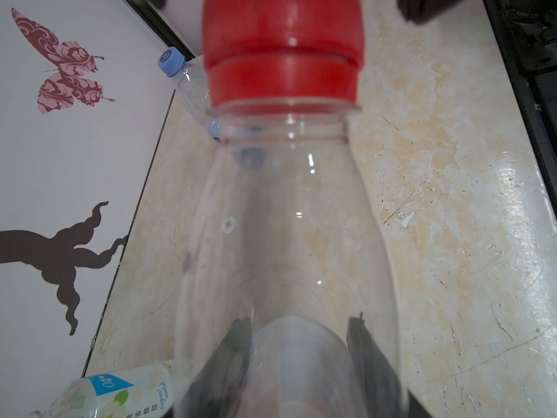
### Of the blue-capped bottle @ (180, 79) and the spot at (37, 247), which one is farther from the camera? Answer in a sentence.
The spot at (37, 247) is further away.

### Less than 1000 millimetres between the lens and the spot at (42, 316)? Reply YES or NO.
YES

### what is distance of the spot at (18, 230) to the camera
Tell me briefly.
Maybe 453 millimetres.

### in the picture how much farther away the spot at (179, 265) is than the spot at (252, 349)
Tell me briefly.
By about 363 millimetres.

